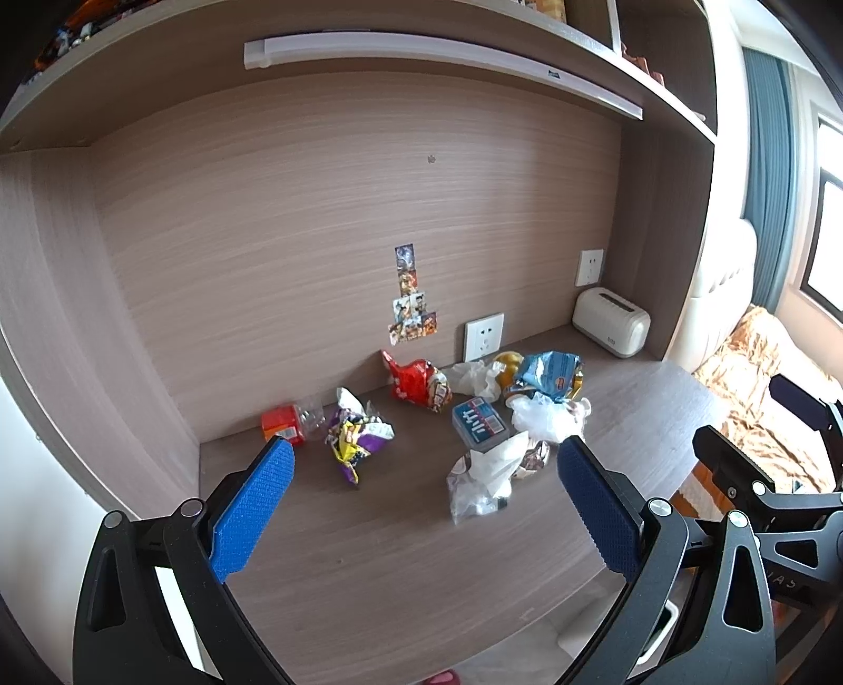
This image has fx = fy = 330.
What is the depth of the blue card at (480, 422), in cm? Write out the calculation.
Real size ~ 6.3 cm
Edges: (460, 437), (496, 411)
Apparent size = sqrt((496 - 460)**2 + (437 - 411)**2) = 44 px
Depth = focal length * real size / apparent size = 330 * 6.3 / 44 = 47.2 cm
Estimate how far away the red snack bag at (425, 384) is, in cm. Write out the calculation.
Real size ~ 10.1 cm
Edges: (388, 371), (451, 393)
Apparent size = sqrt((451 - 388)**2 + (393 - 371)**2) = 67 px
Depth = focal length * real size / apparent size = 330 * 10.1 / 67 = 49.7 cm
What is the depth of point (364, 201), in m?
0.38
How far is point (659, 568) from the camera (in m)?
0.04
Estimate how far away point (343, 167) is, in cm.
33.9
